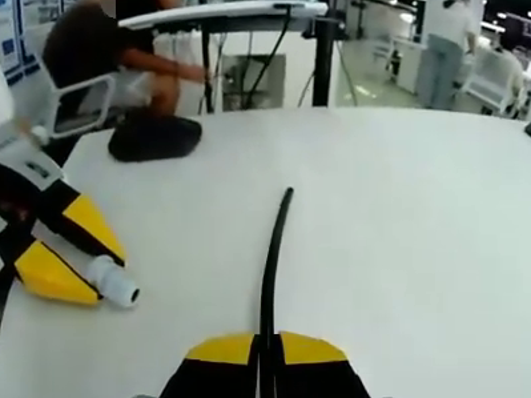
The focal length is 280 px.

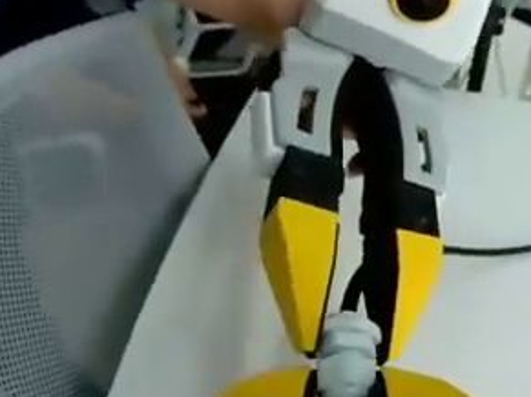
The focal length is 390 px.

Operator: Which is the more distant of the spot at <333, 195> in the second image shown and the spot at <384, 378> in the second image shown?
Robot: the spot at <333, 195> in the second image shown
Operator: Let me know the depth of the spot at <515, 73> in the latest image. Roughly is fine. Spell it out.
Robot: one hundred sixty-two centimetres
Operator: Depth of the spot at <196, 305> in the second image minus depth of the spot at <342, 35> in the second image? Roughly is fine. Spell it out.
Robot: nine centimetres
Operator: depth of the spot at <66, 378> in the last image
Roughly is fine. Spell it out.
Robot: nineteen centimetres
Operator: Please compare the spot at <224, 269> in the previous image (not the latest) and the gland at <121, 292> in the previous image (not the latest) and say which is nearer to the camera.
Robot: the gland at <121, 292> in the previous image (not the latest)
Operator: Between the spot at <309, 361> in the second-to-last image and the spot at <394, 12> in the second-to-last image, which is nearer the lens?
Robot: the spot at <309, 361> in the second-to-last image
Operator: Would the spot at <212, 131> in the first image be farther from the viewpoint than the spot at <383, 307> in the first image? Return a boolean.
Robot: true
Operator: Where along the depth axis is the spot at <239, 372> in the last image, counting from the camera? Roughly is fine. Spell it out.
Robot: twenty centimetres
